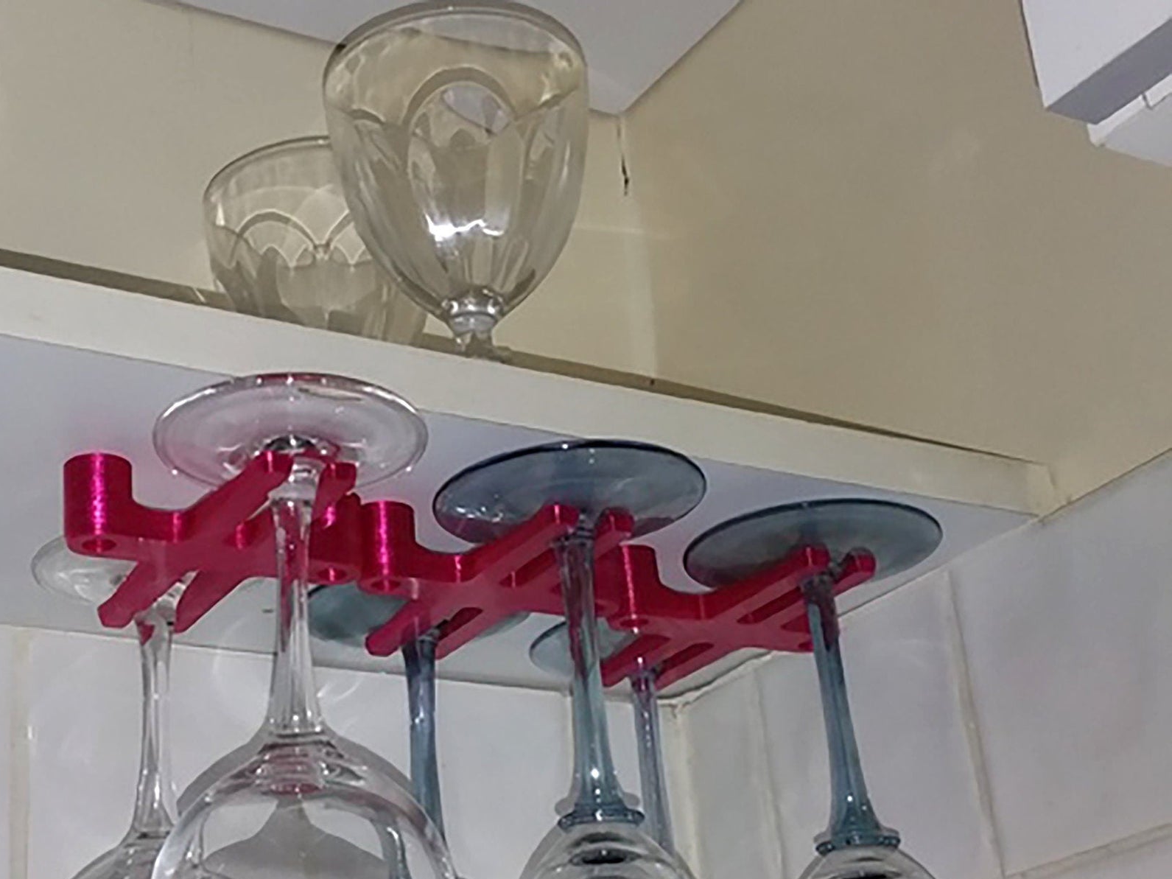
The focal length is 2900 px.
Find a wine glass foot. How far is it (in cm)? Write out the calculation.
Position in the image: (570, 486)
Opposite edges: (435, 498), (702, 475)
Span in pixels = √((702 − 435)² + (498 − 475)²) = 268 px
Actual span ≈ 6.5 cm
Distance = focal length × actual span / span in pixels = 2900 × 6.5 / 268 = 70.3 cm
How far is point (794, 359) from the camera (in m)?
0.874
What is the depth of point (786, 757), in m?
0.845
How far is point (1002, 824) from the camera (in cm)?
75.8
